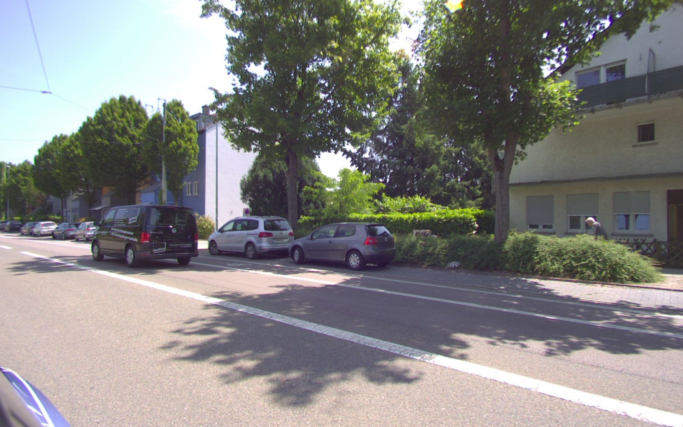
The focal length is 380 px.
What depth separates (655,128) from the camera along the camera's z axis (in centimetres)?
1512

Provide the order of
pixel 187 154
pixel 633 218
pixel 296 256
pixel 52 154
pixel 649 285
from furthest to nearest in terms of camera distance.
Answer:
pixel 52 154, pixel 187 154, pixel 633 218, pixel 296 256, pixel 649 285

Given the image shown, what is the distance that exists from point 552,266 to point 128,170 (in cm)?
3932

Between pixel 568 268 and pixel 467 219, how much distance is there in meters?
6.06

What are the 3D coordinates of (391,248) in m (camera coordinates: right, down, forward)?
(1.61, 1.10, 12.23)

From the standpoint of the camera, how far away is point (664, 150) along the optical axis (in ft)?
48.8

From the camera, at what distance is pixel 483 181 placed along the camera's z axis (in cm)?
4060

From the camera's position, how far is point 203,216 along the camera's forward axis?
1173 cm

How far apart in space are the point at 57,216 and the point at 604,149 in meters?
72.7

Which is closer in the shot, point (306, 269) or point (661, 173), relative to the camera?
point (306, 269)

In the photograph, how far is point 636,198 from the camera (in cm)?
1561

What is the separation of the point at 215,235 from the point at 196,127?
2646 centimetres

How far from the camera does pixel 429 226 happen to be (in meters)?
17.4

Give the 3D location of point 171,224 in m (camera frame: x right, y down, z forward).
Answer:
(-5.11, 0.30, 11.42)

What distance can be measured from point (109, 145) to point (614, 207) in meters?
38.6

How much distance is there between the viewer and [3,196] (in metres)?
62.0

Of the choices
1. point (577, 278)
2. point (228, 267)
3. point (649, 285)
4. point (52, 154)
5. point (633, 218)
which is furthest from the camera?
point (52, 154)

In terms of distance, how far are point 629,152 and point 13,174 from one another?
81.1m

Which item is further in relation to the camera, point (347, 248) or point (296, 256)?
point (296, 256)

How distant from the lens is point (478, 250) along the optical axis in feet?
38.5

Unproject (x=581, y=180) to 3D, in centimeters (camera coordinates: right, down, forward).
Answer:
(1004, -135, 1600)

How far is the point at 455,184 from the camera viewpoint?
35436mm

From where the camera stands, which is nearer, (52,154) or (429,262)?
(429,262)
